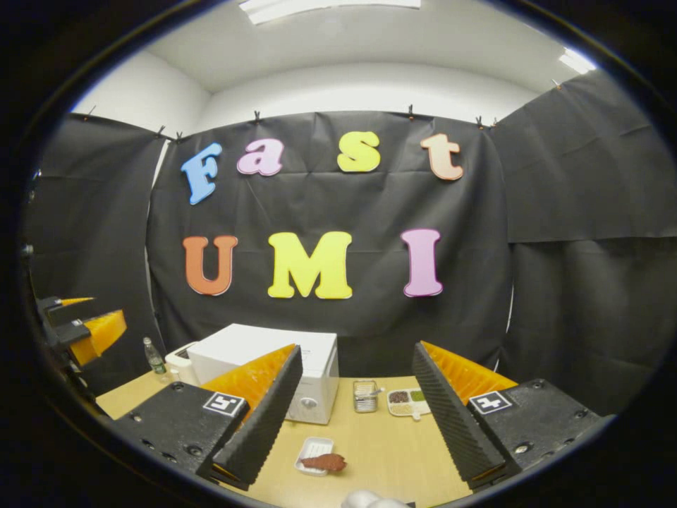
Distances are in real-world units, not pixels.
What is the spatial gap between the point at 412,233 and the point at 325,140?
0.639m

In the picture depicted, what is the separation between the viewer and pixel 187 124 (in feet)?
3.375

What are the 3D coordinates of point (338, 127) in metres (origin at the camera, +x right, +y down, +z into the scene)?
(-0.007, -0.700, 0.948)

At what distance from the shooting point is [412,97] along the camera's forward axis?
0.928 meters

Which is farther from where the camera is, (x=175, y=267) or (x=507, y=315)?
(x=175, y=267)

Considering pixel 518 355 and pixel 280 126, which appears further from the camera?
pixel 280 126

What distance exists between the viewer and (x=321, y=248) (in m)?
0.938

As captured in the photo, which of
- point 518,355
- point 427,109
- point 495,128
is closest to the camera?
point 518,355

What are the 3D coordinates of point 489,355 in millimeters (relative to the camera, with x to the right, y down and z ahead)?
(700, 535, 783)

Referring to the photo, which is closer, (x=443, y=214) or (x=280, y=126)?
(x=443, y=214)

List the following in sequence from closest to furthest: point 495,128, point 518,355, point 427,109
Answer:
point 518,355
point 495,128
point 427,109

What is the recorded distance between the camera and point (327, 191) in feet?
3.090

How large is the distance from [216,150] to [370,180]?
0.846 m

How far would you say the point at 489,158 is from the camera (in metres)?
0.829

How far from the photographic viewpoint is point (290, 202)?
955mm

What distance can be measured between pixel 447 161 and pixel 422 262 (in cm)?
54.7

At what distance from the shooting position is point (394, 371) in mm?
856

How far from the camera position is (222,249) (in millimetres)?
942

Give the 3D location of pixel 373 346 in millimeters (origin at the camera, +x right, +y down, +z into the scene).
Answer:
(144, 439, 874)

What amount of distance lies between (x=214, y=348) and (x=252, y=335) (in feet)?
0.508

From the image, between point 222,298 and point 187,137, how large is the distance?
1.135 metres

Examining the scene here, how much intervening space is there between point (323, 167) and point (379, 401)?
3.527 feet

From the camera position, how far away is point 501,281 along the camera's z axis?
78.9 cm
